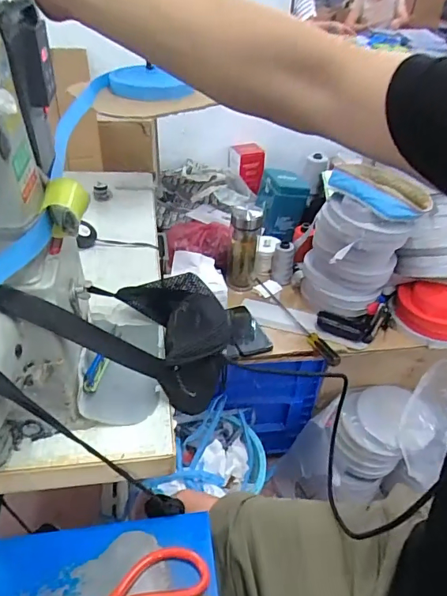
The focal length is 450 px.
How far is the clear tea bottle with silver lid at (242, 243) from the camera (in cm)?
115.5
